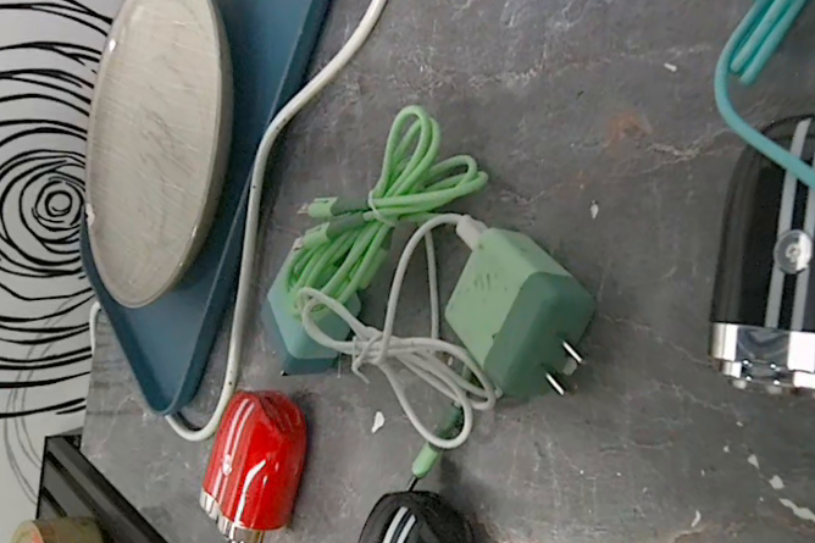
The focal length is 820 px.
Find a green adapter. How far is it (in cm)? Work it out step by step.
Pixel: (520, 308)
Opposite edges: (462, 270), (575, 370)
Size in pixels = √((575 - 462)² + (370 - 270)²) = 151 px
Actual size ≈ 5.4 cm
Depth = focal length × actual size / size in pixels = 820 × 5.4 / 151 = 29.3 cm
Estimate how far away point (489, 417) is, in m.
0.329
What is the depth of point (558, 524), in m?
0.302
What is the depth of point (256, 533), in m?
0.409
